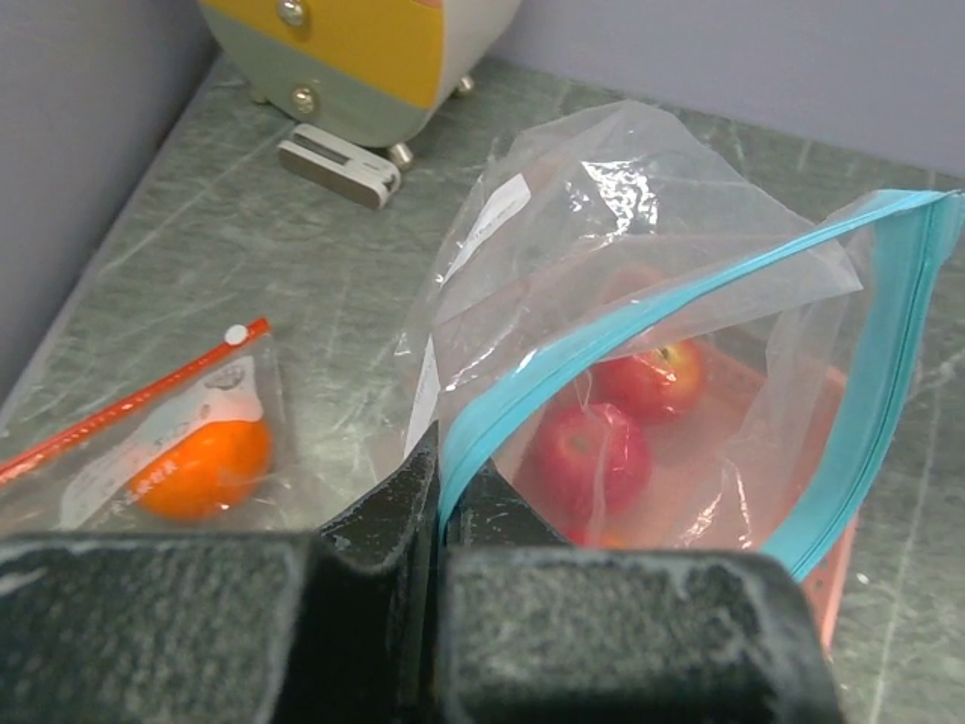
<question>Measured side to side, is the orange larger than 7 centimetres?
1) No 2) Yes</question>
<answer>1</answer>
